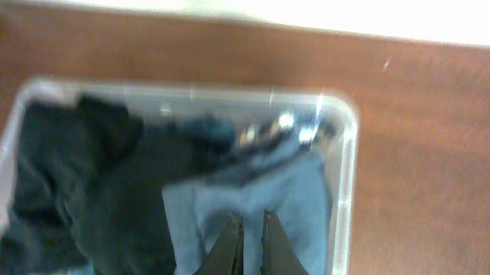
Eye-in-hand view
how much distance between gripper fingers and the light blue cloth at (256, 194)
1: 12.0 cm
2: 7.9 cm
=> 1
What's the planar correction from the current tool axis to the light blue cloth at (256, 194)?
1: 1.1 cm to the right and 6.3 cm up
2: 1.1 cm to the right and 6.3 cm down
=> 2
